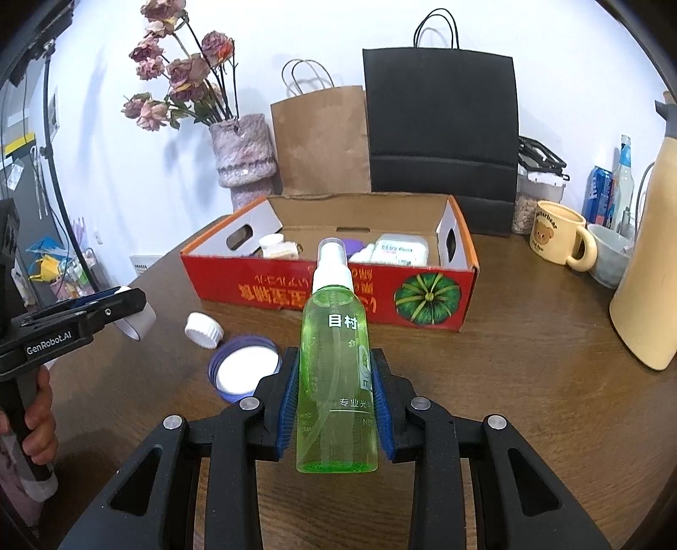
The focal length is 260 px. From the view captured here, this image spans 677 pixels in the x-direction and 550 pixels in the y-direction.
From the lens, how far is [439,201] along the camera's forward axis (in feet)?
1.199

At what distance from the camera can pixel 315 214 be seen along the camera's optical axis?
17.55 inches

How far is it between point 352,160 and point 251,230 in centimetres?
22.3

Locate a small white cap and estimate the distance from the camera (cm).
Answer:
[204, 329], 21.2 cm

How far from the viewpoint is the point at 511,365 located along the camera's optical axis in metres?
0.182

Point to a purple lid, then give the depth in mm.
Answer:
[246, 367], 216 mm

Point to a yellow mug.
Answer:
(559, 239)

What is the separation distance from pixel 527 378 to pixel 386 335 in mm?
140

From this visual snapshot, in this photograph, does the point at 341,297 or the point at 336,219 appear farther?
the point at 336,219

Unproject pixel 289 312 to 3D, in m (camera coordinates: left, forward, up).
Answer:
(0.049, 0.278, -0.028)

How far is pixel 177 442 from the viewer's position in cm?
5.3

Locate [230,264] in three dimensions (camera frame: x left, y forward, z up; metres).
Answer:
(0.110, 0.257, 0.023)

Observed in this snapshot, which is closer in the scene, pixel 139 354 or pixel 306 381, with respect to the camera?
pixel 306 381

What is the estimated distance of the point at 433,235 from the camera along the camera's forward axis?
39.7 centimetres

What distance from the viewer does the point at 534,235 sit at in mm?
325

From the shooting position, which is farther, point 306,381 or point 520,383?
point 520,383

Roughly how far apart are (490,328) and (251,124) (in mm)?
523

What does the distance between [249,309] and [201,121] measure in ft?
1.406

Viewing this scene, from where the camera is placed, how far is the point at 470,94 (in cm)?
27.6

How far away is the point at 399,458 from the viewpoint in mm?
63

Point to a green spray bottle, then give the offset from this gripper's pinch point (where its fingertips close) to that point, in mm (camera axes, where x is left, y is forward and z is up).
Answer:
(337,381), offset (0, -35, 0)
